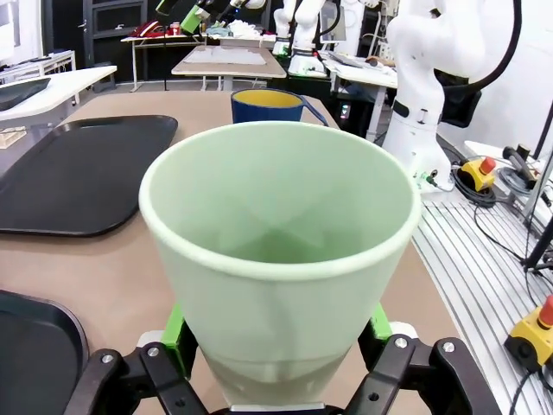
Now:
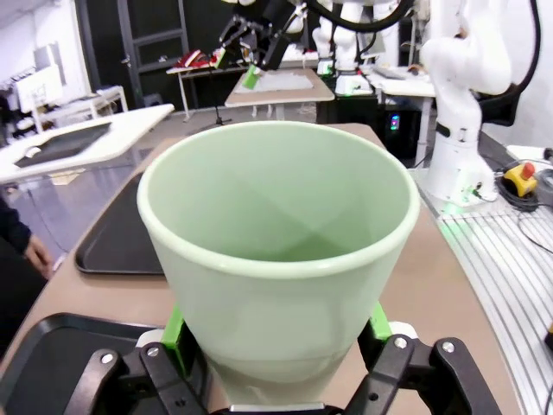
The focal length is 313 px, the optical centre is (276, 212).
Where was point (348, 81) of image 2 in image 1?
[303, 61]
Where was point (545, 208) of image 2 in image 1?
[502, 206]
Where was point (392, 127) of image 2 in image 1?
[342, 116]
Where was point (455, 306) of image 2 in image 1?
[415, 297]
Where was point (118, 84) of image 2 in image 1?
[71, 48]
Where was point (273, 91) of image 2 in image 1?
[224, 63]
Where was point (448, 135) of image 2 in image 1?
[405, 115]
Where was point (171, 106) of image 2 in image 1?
[114, 67]
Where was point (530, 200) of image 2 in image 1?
[486, 196]
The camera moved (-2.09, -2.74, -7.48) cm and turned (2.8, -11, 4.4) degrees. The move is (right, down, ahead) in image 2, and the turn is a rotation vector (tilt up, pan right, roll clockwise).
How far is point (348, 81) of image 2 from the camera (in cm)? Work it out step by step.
Same point in image 1: (303, 61)
Lens distortion: too large to triangulate
Estimated depth ≈ 167.8 cm
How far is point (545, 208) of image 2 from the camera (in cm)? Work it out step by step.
Same point in image 1: (502, 206)
Lens distortion: too large to triangulate
Estimated depth ≈ 65.4 cm
